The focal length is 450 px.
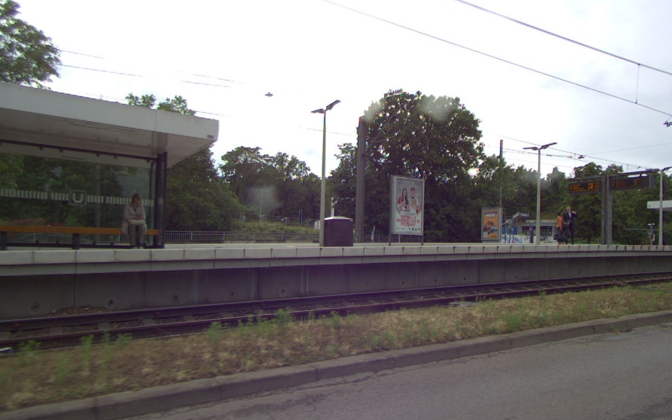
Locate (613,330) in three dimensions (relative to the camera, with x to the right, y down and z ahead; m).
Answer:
(4.39, 1.83, 7.08)

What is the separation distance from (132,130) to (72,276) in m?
2.89

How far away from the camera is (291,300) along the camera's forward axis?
8.95 metres

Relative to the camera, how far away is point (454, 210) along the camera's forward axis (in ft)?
140

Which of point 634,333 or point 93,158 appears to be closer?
point 634,333

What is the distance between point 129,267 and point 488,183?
138 ft

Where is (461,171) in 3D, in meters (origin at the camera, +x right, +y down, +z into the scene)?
(11.63, -3.43, 42.09)

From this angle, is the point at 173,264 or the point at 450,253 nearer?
the point at 173,264

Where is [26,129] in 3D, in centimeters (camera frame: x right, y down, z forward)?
(-625, -157, 907)

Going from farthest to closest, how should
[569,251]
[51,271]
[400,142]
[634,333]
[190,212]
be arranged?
[190,212] > [400,142] > [569,251] > [51,271] > [634,333]

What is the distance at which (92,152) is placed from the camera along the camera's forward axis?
10.4 metres

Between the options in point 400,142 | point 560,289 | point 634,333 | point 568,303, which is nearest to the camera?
point 634,333

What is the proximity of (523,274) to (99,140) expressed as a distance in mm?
13065

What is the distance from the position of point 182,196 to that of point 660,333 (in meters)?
46.8

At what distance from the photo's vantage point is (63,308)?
7.83m

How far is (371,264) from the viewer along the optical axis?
11712 millimetres

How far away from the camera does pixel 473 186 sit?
44400 millimetres

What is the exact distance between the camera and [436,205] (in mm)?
41834

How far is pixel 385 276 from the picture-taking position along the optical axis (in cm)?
1193

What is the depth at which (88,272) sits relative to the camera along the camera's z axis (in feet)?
27.0

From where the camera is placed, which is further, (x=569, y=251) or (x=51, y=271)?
(x=569, y=251)

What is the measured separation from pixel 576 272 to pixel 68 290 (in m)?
16.2

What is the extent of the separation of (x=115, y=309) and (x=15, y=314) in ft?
5.06
